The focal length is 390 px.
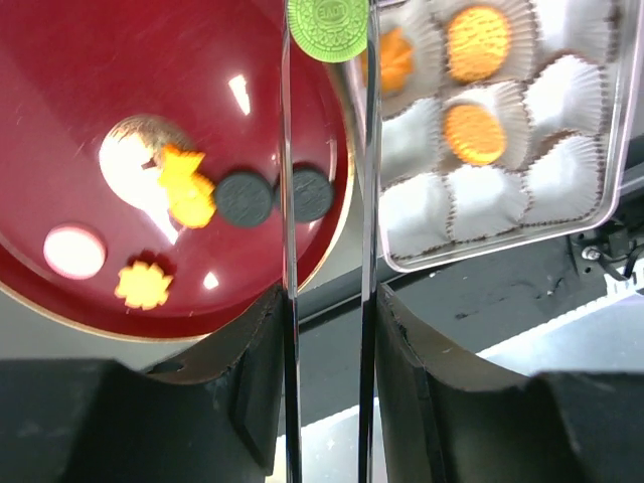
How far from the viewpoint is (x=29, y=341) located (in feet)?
1.174

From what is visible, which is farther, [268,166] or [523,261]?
[523,261]

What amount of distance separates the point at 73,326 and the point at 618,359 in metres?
0.564

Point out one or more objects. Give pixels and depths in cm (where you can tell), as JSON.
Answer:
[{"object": "square metal tin", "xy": [503, 245], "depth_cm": 31.0}, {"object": "round green cookie", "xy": [327, 28]}]

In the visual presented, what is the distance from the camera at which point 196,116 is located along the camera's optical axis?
287 millimetres

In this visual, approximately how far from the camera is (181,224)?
0.321 metres

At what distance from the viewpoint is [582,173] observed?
31.6 cm

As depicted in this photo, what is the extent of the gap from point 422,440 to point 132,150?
0.296 m

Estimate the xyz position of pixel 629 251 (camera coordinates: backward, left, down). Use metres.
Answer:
(-0.367, -0.285, 0.008)

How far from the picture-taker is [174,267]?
33.8 centimetres

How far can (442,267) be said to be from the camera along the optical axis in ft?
1.215

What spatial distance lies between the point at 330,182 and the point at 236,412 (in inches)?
9.91

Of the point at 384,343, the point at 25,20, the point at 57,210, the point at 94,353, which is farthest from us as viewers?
the point at 94,353

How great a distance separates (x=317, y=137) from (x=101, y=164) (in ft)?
0.540

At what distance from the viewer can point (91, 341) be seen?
0.366 meters

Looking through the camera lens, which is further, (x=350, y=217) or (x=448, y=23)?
(x=350, y=217)

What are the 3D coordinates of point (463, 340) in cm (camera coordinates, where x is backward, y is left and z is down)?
(-40.5, -14.1, 10.2)

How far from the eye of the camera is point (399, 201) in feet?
1.066
